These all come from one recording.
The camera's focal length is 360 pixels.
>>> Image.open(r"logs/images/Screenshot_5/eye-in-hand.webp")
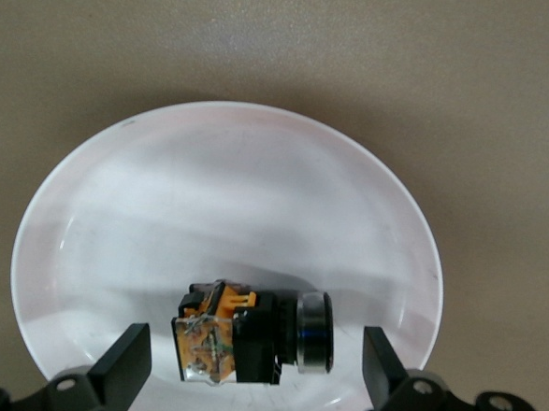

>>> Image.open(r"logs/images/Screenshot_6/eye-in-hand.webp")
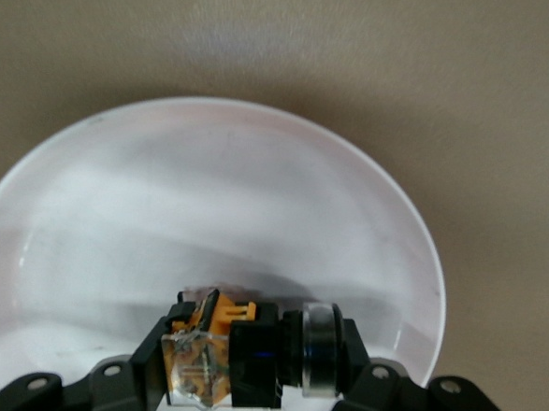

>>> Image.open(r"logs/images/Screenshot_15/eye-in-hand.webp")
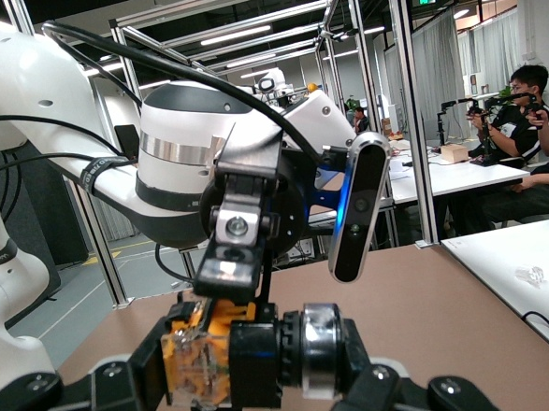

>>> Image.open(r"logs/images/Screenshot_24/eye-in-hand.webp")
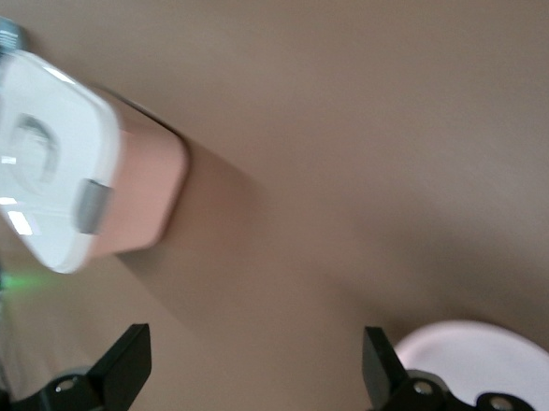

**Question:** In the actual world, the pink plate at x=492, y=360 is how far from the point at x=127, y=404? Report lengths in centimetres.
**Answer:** About 33.8 cm, straight-line.

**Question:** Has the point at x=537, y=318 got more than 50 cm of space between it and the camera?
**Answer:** no

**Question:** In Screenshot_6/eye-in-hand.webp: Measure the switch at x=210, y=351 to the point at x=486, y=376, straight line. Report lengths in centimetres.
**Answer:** Estimated: 13.4 cm.

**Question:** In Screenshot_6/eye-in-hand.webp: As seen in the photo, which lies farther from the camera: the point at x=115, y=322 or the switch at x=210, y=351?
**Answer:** It's the point at x=115, y=322.

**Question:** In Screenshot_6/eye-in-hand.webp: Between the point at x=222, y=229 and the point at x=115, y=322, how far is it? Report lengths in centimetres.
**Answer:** Straight line: 6.3 cm.

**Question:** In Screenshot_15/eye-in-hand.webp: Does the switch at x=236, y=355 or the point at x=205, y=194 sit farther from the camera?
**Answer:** The point at x=205, y=194 is further away.

